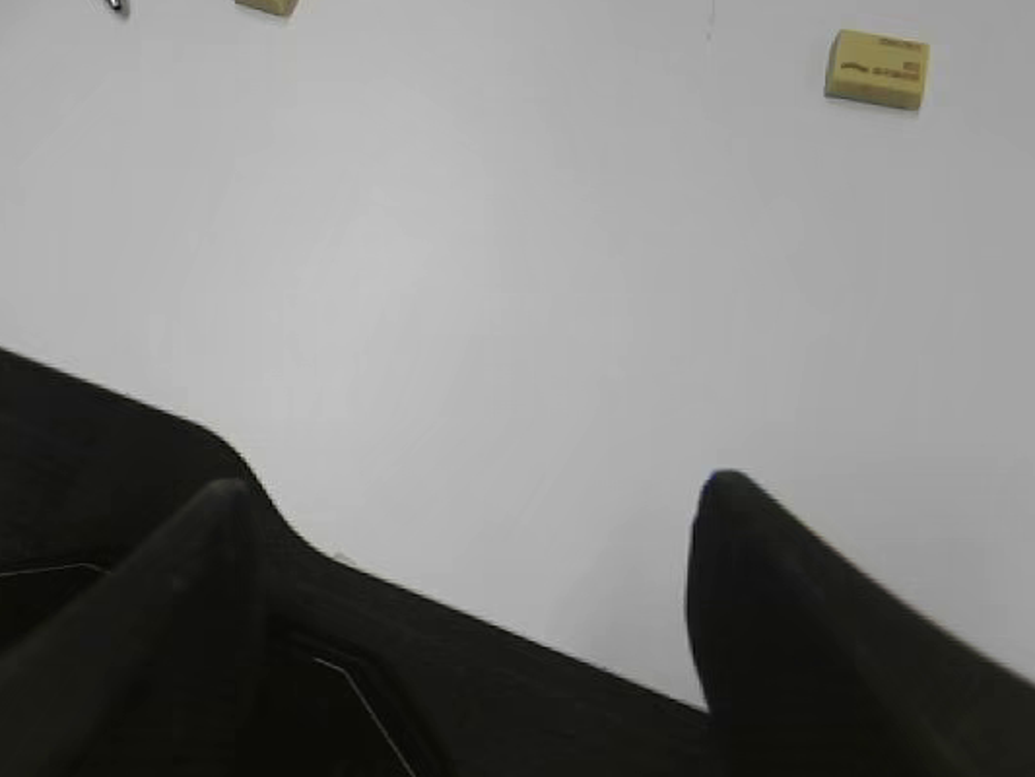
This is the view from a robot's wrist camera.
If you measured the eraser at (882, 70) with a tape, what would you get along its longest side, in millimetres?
33 mm

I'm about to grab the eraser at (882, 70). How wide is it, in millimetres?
22 mm

